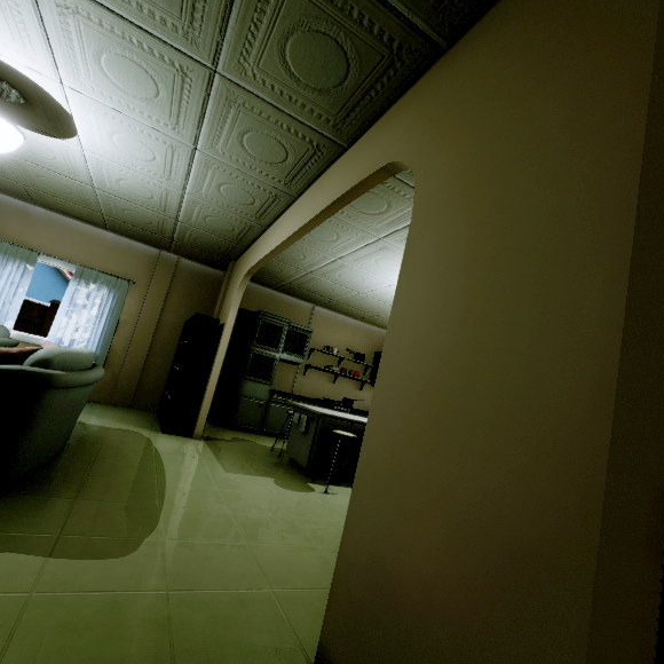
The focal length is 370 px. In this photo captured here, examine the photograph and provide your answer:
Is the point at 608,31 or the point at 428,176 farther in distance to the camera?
the point at 428,176

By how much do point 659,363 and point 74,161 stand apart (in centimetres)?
513

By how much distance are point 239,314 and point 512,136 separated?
253 inches

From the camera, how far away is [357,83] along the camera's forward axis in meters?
2.16

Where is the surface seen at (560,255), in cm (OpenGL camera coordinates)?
(61, 20, -99)

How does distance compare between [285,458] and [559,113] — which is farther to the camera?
[285,458]

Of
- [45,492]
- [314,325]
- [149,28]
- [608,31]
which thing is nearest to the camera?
[608,31]

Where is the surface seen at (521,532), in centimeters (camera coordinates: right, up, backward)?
(45, -48, -87)

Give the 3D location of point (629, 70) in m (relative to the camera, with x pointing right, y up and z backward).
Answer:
(0.78, 0.69, -0.98)

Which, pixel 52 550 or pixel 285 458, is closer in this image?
pixel 52 550

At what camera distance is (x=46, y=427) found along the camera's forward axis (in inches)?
91.7

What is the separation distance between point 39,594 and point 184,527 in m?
0.93

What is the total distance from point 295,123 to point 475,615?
9.31 ft

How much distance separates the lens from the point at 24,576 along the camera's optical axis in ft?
4.88

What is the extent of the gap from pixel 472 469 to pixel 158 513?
2.20 meters

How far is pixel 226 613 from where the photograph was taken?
1568 millimetres

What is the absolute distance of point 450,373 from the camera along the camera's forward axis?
121cm

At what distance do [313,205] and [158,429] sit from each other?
3804 millimetres

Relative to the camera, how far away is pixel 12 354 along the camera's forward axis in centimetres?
224

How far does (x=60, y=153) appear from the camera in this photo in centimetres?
390

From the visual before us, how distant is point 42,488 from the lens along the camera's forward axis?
7.68ft

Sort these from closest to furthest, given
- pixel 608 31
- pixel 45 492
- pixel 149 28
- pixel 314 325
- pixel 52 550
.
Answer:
pixel 608 31
pixel 52 550
pixel 149 28
pixel 45 492
pixel 314 325

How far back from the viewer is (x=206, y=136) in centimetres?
301
